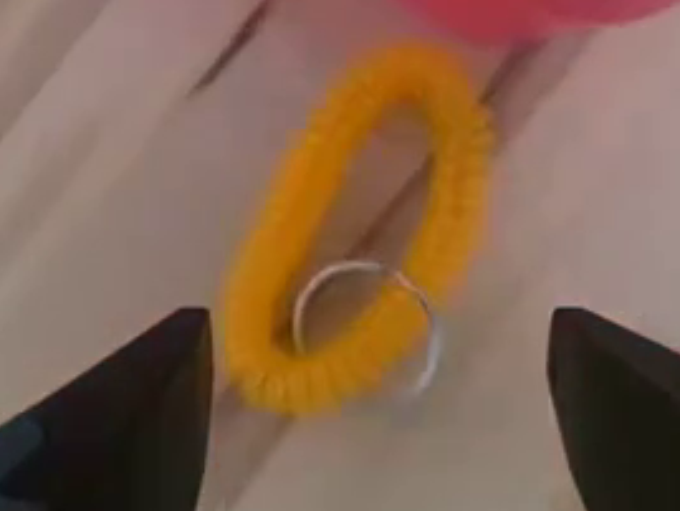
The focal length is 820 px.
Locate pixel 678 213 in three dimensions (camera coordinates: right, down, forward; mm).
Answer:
(53, -7, 129)

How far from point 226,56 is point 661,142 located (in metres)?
0.07

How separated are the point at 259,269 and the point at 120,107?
0.03m

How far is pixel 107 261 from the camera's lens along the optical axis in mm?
127

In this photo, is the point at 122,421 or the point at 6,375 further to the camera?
the point at 6,375

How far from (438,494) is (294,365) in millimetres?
30

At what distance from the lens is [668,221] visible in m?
0.13

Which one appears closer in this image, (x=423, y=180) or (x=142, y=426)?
(x=142, y=426)

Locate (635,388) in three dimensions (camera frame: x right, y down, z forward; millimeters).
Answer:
(30, 13, 85)

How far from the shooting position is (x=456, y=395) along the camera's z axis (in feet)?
0.42

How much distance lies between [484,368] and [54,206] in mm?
71

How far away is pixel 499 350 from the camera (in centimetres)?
12.9

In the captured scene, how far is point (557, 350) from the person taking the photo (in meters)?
0.11

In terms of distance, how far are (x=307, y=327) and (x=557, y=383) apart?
1.55 inches

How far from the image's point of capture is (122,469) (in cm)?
7.0

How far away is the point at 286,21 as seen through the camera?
127 mm

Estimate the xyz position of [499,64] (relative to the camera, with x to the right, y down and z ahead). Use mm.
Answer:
(25, -30, 128)

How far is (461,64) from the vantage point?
12.7cm

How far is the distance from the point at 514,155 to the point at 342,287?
0.111 feet

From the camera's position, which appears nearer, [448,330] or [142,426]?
[142,426]

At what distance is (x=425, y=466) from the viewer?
129 mm
